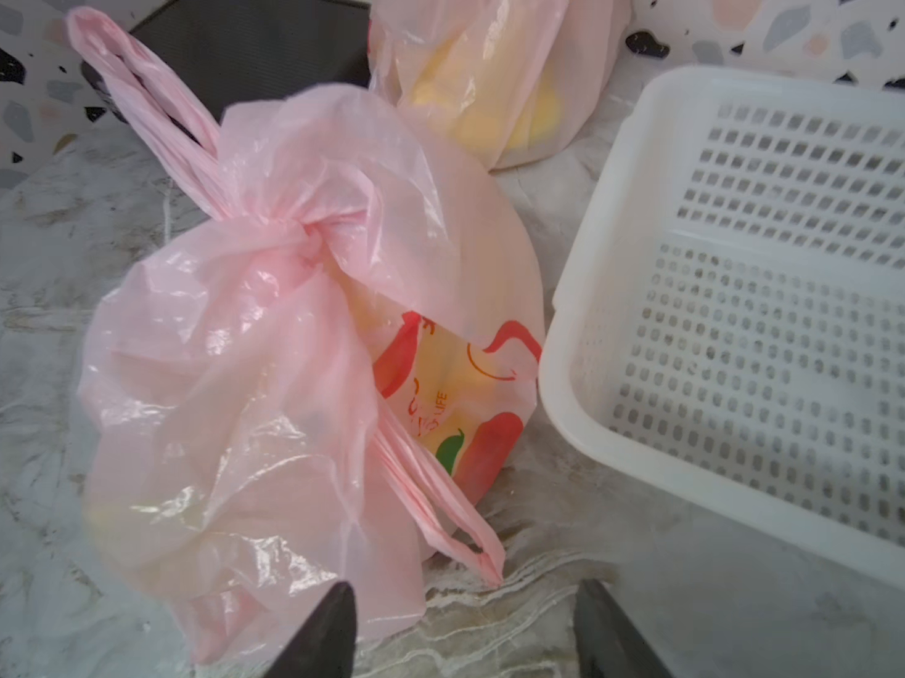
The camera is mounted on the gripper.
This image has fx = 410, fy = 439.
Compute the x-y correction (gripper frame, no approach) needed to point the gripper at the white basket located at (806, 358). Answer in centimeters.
right 22.9, then down 3.3
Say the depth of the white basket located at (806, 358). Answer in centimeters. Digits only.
28.1
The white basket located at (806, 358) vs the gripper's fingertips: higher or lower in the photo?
higher
